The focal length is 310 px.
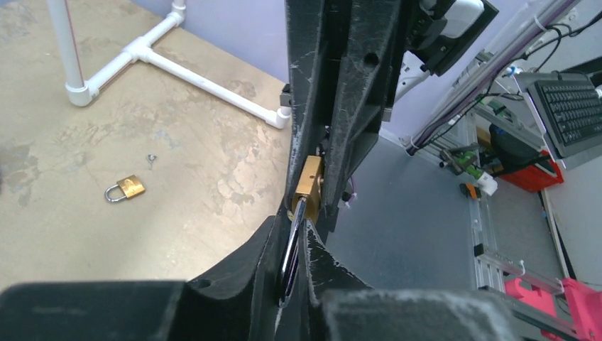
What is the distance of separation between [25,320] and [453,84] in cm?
87.9

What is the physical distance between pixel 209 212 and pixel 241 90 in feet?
1.157

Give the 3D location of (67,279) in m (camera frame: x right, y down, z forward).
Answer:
(-0.340, 0.152, 0.430)

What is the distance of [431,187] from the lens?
854mm

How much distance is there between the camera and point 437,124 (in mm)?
804

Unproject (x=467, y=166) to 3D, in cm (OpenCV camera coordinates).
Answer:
(49.4, -2.0, 92.7)

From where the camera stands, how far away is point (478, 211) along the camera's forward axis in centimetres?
87.2

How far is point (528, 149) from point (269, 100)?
4.919 ft

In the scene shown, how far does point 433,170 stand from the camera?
90.0 cm

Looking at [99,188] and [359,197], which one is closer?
[99,188]

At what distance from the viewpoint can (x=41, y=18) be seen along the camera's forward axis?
0.656 meters

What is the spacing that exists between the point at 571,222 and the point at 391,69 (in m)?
3.059

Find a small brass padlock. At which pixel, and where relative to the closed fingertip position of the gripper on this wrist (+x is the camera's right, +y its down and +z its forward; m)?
(126, 189), offset (-0.300, 0.003, 0.373)

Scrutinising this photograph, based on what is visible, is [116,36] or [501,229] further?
[501,229]

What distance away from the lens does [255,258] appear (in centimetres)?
9.3

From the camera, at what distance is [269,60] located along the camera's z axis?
85.7 cm

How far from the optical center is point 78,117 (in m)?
0.566

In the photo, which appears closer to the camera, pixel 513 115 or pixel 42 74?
pixel 42 74
